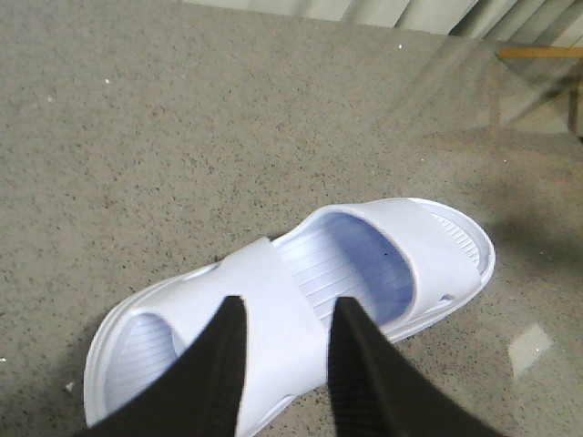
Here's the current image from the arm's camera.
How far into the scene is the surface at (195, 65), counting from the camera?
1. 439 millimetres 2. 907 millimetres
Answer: 1.
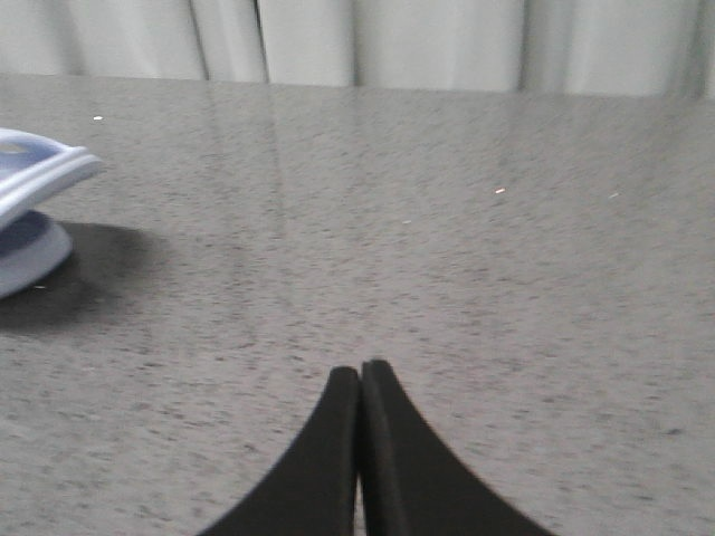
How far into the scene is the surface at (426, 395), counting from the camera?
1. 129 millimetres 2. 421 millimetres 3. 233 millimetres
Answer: 3.
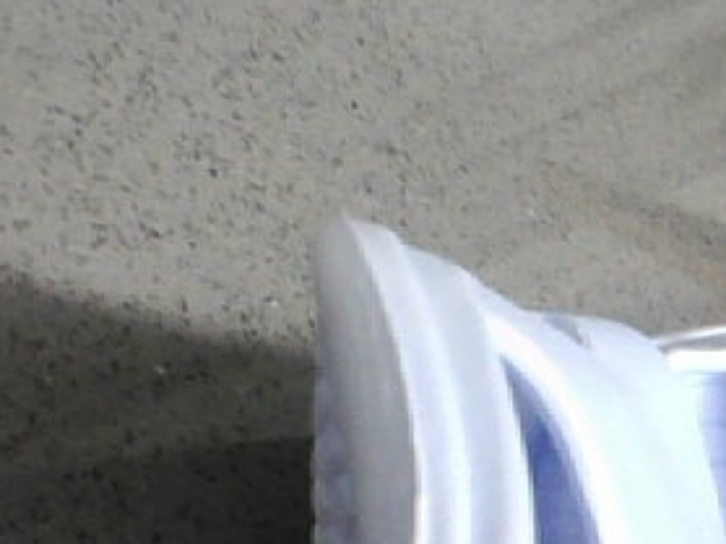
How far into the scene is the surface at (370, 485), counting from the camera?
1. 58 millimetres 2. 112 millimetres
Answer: 2.
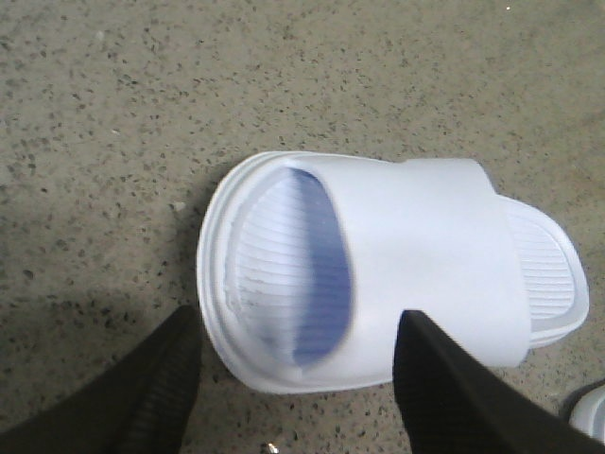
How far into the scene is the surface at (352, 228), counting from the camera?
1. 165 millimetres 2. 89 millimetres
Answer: 1.
